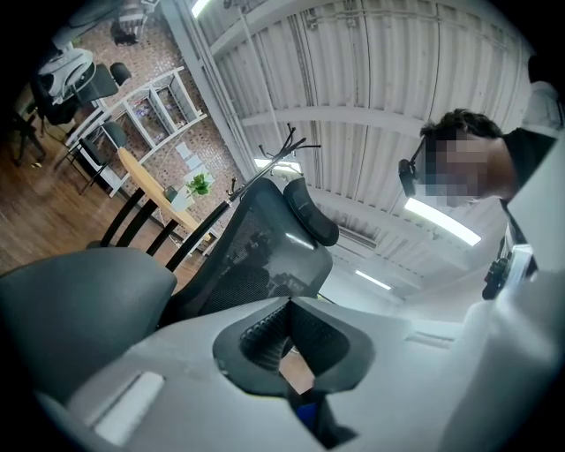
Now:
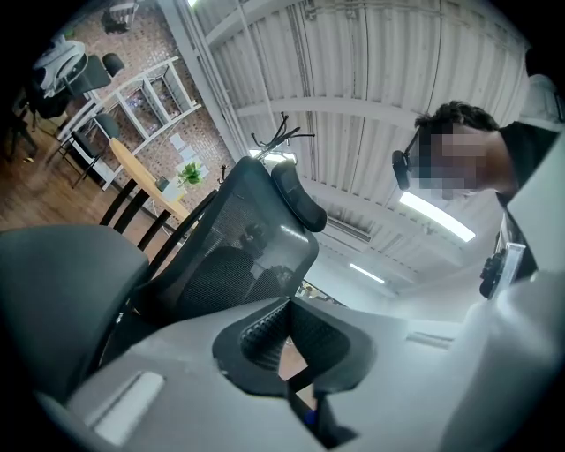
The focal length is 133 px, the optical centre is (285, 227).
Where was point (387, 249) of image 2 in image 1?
[393, 255]
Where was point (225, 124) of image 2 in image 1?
[230, 133]
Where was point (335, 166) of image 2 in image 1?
[339, 174]
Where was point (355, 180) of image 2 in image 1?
[359, 187]
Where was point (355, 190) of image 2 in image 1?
[359, 197]
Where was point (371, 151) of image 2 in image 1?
[375, 158]
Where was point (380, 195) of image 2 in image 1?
[384, 202]
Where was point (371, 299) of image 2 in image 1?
[377, 306]
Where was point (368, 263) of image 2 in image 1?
[374, 270]
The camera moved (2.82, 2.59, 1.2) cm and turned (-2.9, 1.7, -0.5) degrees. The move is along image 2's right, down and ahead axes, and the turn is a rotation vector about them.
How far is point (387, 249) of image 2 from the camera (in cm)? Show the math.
Same point in image 1: (393, 255)
Lens distortion: too large to triangulate
Depth ≈ 277.8 cm
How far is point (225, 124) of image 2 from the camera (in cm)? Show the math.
Same point in image 1: (230, 133)
Lens distortion: too large to triangulate
Depth ≈ 228.7 cm
